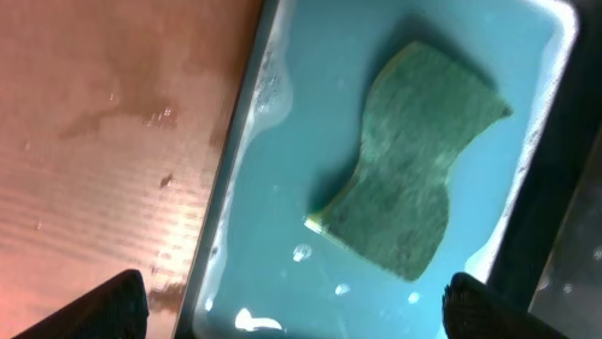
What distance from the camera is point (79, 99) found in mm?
214

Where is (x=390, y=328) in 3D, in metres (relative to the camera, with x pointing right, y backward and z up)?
(0.057, -0.256, -0.102)

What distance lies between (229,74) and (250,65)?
1.4 cm

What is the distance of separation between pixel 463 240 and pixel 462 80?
4.12 inches

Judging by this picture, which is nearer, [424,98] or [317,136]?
[424,98]

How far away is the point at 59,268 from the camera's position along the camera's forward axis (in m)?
0.23

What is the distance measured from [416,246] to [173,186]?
0.467ft

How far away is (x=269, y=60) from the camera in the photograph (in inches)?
8.47

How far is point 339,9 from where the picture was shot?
0.21m

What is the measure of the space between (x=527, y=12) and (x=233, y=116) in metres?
0.18

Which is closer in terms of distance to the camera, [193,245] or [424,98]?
[424,98]

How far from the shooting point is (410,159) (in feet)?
0.69

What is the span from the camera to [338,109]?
22.5 cm

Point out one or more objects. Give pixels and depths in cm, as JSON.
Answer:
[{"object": "sponge", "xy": [414, 177], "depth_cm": 21.2}]

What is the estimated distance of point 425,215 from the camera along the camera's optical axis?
21.6 centimetres

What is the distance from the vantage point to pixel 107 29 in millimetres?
208

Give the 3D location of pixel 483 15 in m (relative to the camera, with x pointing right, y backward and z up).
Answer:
(0.104, -0.221, 0.089)
